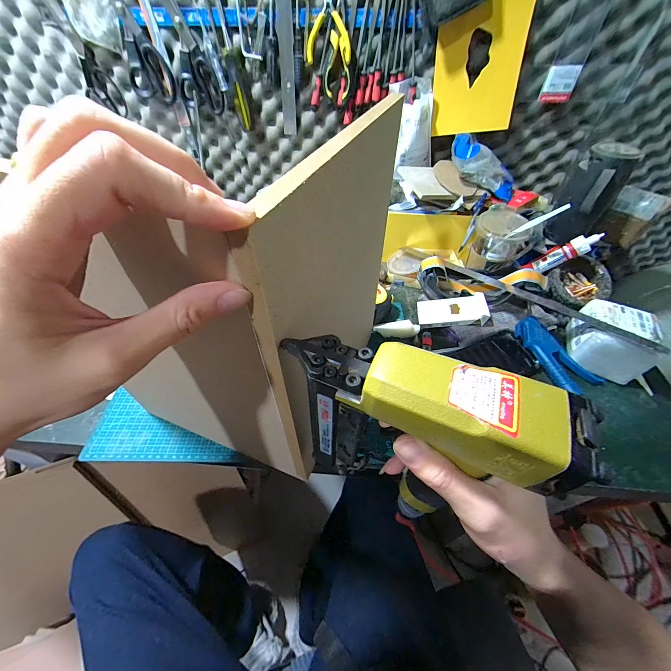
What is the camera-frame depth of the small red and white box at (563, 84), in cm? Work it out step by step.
Edge pixels: (538, 101), (582, 65)
Actual span parallel to the image plane: about 10.1 cm
Apparent span = sqrt((582 - 538)^2 + (101 - 65)^2) = 57 px
Focal length: about 300 px
Depth = focal length * actual span / apparent span = 300 * 10.1 / 57 = 53.2 cm
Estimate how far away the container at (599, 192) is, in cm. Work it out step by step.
Edge pixels: (621, 142), (554, 243)
Actual span parallel to the image plane: about 19.9 cm
Apparent span = sqrt((621 - 554)^2 + (243 - 142)^2) = 121 px
Depth = focal length * actual span / apparent span = 300 * 19.9 / 121 = 49.3 cm
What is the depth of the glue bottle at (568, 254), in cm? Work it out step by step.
Edge pixels: (524, 269), (602, 233)
Actual span parallel to the image plane: about 15.6 cm
Apparent span = sqrt((602 - 524)^2 + (269 - 233)^2) = 86 px
Depth = focal length * actual span / apparent span = 300 * 15.6 / 86 = 54.4 cm
